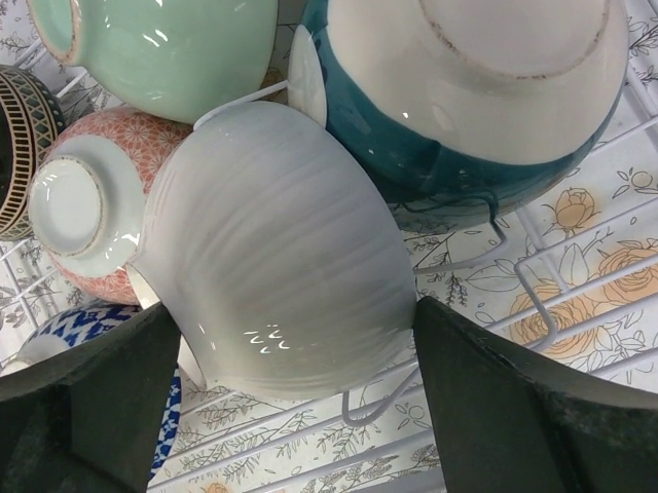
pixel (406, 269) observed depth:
5.4 inches
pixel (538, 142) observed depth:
5.0 inches
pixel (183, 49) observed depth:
6.2 inches
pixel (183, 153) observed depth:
5.4 inches
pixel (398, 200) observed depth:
5.7 inches
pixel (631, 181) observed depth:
8.4 inches
